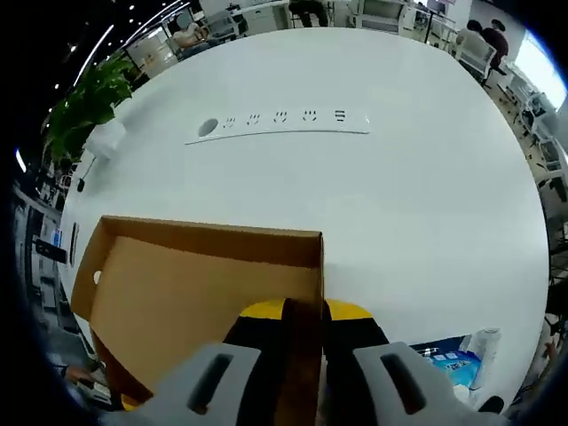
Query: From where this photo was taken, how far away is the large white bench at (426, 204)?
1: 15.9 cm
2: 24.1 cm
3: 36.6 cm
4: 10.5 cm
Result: 1
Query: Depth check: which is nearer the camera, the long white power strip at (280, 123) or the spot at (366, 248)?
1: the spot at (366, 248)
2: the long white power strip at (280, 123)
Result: 1
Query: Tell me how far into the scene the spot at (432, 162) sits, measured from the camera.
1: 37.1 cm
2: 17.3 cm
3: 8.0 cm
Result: 2
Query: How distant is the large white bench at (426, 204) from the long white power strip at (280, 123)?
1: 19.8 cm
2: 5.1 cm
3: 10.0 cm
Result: 1
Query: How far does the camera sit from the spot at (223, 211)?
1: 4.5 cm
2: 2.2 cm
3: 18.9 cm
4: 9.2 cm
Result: 3
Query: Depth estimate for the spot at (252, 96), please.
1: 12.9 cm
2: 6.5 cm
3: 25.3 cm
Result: 3
